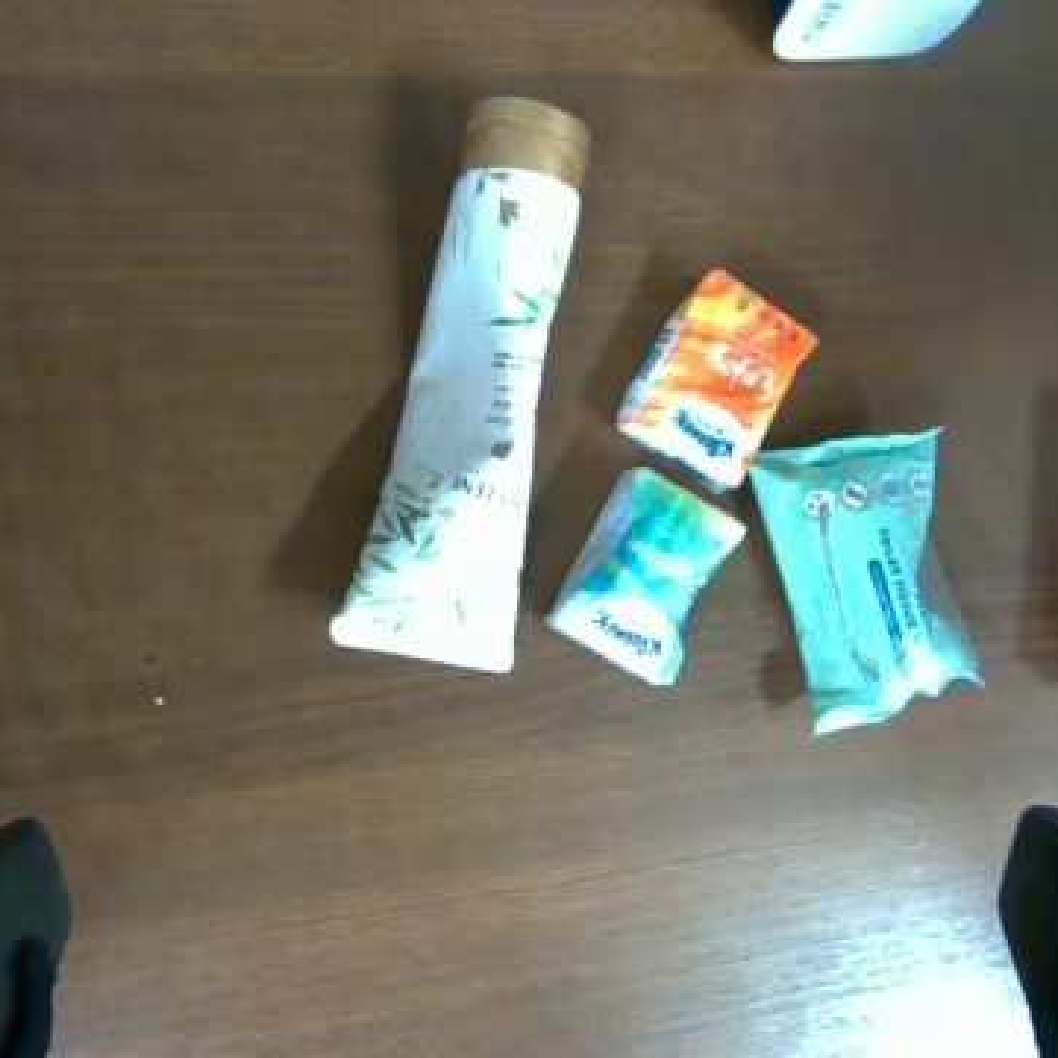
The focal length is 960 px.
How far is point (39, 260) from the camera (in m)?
0.356
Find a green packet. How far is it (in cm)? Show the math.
Pixel: (841, 489)
Edge pixels: (843, 441), (890, 717)
Size in pixels = √((890 - 843)² + (717 - 441)²) = 280 px
True size ≈ 11.5 cm
Distance from the camera = focal length × true size / size in pixels = 960 × 11.5 / 280 = 39.4 cm
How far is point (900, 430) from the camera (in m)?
0.430
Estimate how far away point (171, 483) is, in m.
0.363
